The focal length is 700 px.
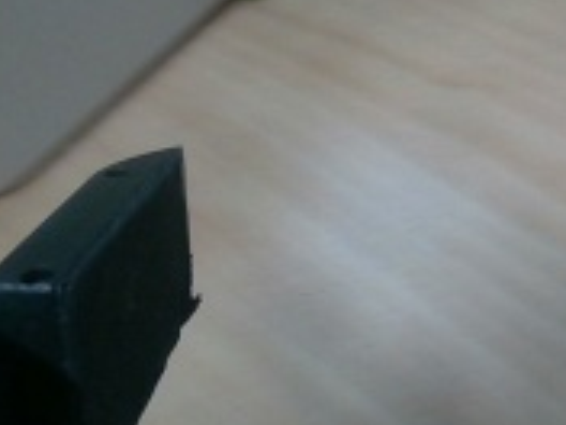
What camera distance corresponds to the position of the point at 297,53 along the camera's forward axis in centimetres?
20.5

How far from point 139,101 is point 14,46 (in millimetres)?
43

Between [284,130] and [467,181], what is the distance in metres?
0.051

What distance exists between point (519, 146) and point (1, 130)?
5.10 inches

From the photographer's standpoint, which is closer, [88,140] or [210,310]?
[210,310]

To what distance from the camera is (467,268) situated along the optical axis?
0.528 feet

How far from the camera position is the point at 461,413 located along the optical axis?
0.145 meters

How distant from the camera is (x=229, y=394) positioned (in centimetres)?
15.4

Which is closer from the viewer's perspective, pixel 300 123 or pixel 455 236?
pixel 455 236

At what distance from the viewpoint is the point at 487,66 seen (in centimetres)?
19.3

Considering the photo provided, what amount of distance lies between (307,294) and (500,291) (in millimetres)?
44

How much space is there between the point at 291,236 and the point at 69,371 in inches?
4.15

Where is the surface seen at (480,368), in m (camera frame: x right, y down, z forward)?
(0.043, 0.033, 0.149)

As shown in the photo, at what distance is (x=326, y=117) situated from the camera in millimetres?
191

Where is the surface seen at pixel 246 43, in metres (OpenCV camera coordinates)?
(-0.011, -0.051, 0.210)

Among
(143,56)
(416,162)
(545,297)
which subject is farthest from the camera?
(143,56)

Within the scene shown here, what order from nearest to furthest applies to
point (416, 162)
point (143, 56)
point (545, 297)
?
point (545, 297) < point (416, 162) < point (143, 56)

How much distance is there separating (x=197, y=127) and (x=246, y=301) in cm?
5.5

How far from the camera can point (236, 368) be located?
157mm

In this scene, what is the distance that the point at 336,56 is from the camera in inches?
7.99

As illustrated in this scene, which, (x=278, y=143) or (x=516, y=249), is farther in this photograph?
(x=278, y=143)

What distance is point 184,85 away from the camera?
0.204 meters

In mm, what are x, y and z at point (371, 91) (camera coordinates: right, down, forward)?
(25, -34, 194)
